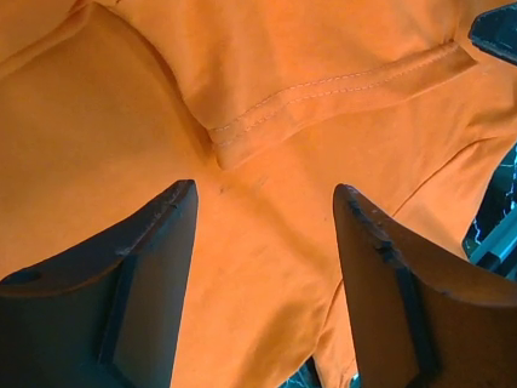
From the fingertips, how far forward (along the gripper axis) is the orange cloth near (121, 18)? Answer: 4cm.
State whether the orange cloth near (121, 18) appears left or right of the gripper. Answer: Left.
